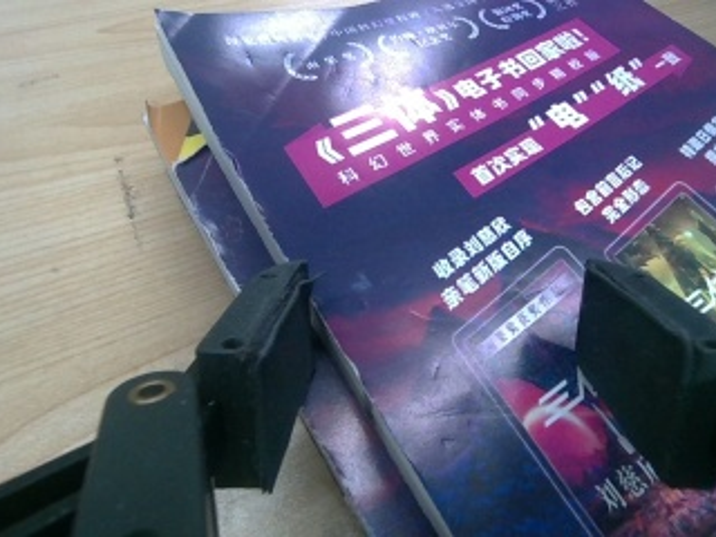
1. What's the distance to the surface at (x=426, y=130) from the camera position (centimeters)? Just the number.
13.2
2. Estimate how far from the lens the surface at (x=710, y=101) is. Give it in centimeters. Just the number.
15.5
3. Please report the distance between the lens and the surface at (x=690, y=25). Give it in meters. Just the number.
0.243
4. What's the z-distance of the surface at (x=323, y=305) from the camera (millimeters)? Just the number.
93
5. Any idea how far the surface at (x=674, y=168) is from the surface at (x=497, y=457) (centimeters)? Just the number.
10.3
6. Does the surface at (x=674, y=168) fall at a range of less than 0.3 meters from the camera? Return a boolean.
True
